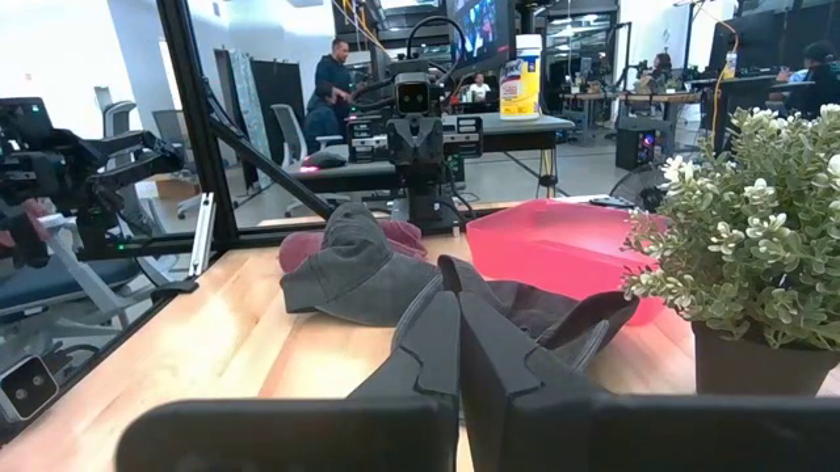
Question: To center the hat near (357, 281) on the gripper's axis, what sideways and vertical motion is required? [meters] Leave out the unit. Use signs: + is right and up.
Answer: -0.080, -0.166

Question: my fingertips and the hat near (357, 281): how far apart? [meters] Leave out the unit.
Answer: 0.400

